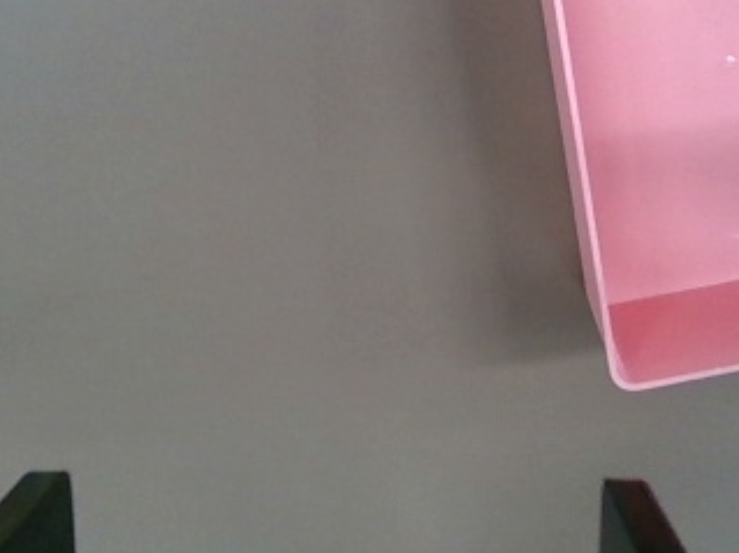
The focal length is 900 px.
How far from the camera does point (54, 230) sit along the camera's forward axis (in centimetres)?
59.9

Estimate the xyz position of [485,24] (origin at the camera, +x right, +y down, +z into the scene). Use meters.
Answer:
(0.073, -0.158, 0.546)

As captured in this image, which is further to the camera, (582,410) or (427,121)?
(582,410)

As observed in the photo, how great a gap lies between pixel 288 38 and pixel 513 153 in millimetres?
162

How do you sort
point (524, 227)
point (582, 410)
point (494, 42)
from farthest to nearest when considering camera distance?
point (582, 410)
point (524, 227)
point (494, 42)

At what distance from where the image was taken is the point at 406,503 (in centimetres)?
66.9

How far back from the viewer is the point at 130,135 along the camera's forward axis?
575mm

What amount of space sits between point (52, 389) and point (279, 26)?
11.76 inches

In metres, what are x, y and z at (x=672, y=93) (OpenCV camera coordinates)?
(0.194, -0.117, 0.557)

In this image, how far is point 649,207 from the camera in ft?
1.92

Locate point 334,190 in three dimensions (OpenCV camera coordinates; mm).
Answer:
(-22, -57, 586)

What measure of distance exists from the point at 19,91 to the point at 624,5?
1.264 ft

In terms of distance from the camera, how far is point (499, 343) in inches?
24.53

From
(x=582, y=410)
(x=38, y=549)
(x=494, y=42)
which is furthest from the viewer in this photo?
(x=582, y=410)

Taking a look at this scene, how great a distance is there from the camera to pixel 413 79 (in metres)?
0.56

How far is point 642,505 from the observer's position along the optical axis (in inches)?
5.47

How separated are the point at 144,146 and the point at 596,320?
307mm

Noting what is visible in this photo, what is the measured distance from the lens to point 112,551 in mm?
686

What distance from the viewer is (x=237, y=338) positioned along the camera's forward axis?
0.62 m

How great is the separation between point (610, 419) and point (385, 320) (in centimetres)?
17.6

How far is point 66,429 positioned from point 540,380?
0.33m

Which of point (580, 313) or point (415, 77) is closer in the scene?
point (415, 77)

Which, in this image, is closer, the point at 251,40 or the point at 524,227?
the point at 251,40
